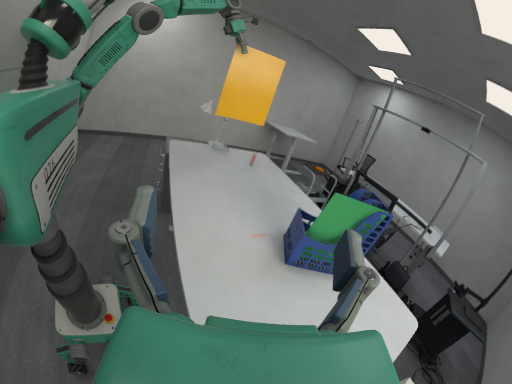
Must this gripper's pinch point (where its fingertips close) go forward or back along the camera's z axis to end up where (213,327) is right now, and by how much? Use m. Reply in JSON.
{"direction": "back", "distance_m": 0.088}

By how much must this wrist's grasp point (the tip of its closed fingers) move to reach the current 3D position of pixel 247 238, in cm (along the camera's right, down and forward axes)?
(-2.8, 14.7, 57.4)

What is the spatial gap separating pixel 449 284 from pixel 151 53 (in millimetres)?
6449

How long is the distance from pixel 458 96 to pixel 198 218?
3833 millimetres

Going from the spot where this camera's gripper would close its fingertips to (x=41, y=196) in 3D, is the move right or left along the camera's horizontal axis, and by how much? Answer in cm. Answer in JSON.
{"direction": "left", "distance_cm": 33.0}

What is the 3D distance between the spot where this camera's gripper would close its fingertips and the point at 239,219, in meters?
0.666

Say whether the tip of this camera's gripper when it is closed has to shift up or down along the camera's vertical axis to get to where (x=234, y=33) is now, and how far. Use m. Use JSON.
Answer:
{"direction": "up", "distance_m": 0.616}

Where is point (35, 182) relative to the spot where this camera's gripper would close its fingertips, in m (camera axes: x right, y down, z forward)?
(-0.317, -0.035, 0.031)

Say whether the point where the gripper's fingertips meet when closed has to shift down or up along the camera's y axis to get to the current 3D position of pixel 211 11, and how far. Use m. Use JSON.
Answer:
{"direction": "up", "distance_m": 0.656}

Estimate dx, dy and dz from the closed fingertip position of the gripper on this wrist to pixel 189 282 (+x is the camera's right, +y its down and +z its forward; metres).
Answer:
(-0.174, 0.219, 0.341)

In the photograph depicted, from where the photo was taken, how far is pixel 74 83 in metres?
0.259

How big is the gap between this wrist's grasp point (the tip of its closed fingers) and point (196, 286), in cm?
43.6

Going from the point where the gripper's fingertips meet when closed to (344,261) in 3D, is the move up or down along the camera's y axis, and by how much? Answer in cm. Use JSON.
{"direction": "down", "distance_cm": 2.0}

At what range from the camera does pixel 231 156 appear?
137.1cm

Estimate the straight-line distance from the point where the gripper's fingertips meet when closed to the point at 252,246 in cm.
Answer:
57.2

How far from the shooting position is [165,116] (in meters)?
3.050

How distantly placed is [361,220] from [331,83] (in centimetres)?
446.5

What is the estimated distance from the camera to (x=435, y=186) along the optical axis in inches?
101.10

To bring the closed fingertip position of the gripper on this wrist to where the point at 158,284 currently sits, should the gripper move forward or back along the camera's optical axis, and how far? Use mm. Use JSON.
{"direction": "back", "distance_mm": 69}

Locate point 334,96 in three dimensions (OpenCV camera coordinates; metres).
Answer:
(1.888, -2.297, 4.117)
